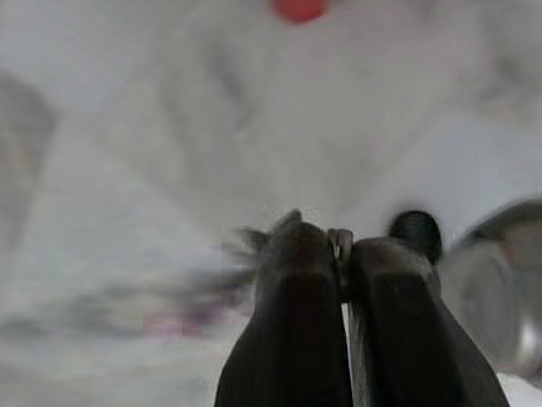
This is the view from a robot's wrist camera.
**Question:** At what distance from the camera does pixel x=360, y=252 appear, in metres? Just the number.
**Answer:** 0.086

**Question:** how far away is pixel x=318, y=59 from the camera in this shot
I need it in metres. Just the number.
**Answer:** 0.595

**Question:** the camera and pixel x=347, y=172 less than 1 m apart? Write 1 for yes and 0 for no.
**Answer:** 1

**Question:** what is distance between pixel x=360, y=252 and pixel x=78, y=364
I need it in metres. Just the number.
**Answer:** 0.713

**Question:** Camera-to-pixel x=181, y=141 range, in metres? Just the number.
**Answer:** 0.631

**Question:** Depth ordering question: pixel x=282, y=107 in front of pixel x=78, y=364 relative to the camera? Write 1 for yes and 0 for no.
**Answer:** 1

